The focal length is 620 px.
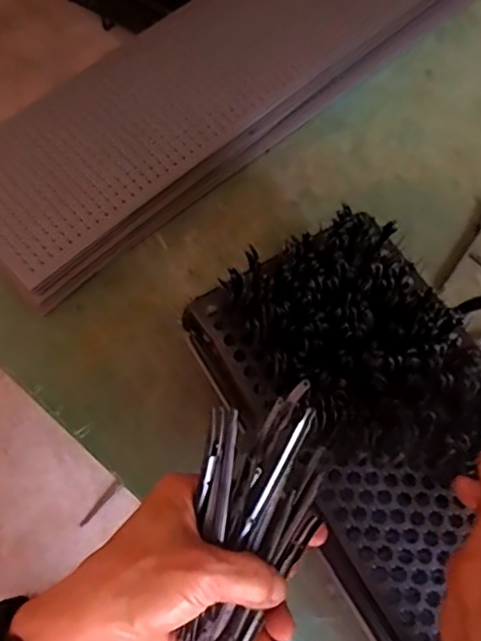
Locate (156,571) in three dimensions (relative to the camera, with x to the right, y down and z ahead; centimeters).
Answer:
(-3.6, 10.8, 27.0)

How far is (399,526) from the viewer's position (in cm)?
35.0

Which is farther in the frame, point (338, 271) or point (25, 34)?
point (25, 34)

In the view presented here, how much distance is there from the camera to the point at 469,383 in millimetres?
351

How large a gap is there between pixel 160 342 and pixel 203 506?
188 mm

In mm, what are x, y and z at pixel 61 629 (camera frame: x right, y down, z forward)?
(-76, 130, 264)

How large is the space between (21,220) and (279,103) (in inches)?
9.30

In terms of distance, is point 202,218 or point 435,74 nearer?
point 202,218

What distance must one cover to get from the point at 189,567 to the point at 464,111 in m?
0.49

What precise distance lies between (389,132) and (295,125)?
0.09 m

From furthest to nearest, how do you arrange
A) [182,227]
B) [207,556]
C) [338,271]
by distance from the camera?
[182,227]
[338,271]
[207,556]

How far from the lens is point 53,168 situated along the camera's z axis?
0.48 m

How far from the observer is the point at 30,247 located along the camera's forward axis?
1.515ft

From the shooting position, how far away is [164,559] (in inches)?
10.77

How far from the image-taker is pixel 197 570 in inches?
10.70

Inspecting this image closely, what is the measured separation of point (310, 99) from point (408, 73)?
106 millimetres

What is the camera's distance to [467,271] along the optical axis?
19.99 inches

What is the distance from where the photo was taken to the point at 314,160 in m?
0.56

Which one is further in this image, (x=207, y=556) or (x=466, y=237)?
(x=466, y=237)

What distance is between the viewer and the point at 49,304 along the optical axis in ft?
1.54

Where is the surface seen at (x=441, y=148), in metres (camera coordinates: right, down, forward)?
(0.180, -0.155, 0.560)

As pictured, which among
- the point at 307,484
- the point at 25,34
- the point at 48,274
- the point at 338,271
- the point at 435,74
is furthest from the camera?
the point at 25,34

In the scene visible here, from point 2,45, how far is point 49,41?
10.4 centimetres
